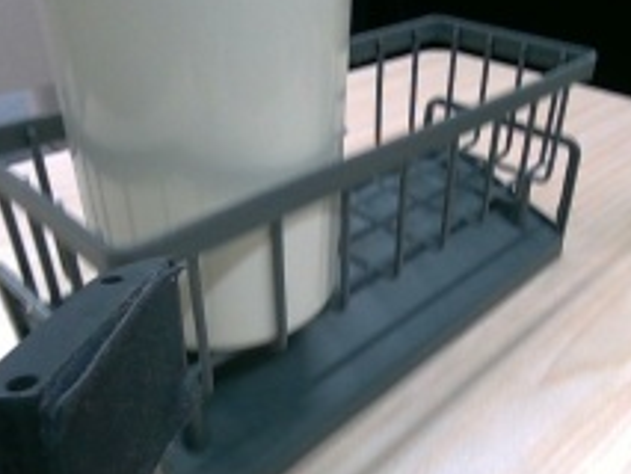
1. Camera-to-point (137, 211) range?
17.0 centimeters.
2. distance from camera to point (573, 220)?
35.4 centimeters.
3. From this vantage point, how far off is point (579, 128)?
47.0 centimeters.
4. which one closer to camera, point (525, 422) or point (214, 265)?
Point (214, 265).
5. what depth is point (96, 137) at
16.5 centimeters.
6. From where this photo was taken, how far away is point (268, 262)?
18.2 centimeters.
